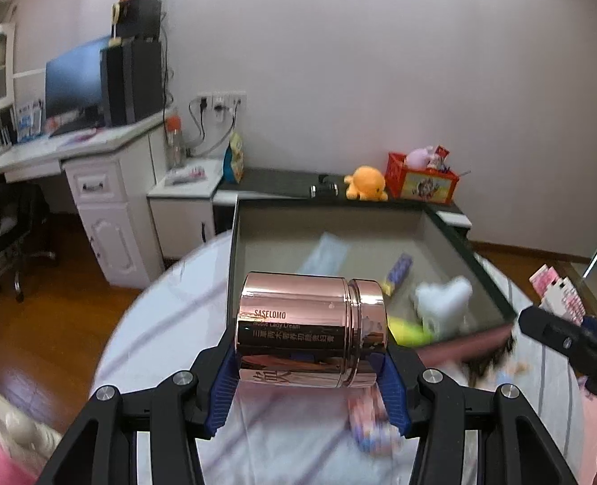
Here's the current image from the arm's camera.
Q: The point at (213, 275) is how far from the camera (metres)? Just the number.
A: 0.310
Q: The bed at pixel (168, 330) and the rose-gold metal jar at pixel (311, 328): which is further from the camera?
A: bed
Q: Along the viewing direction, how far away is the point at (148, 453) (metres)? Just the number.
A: 0.140
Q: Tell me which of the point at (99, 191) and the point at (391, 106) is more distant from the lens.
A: point at (391, 106)
